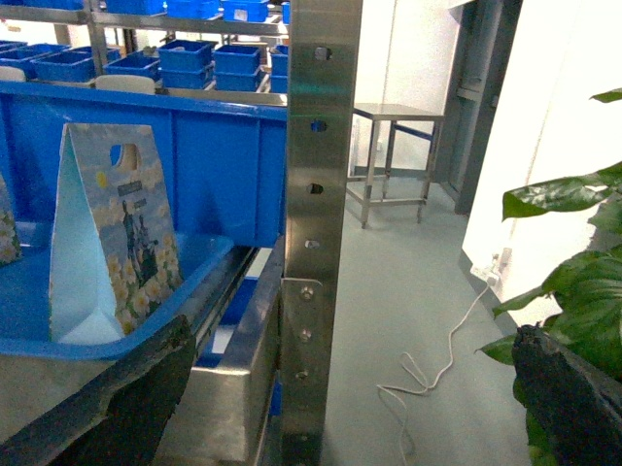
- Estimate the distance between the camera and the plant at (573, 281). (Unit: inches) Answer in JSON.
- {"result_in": 31.7}
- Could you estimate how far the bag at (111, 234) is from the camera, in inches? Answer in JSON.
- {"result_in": 10.3}
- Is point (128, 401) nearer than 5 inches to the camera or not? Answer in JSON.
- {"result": true}
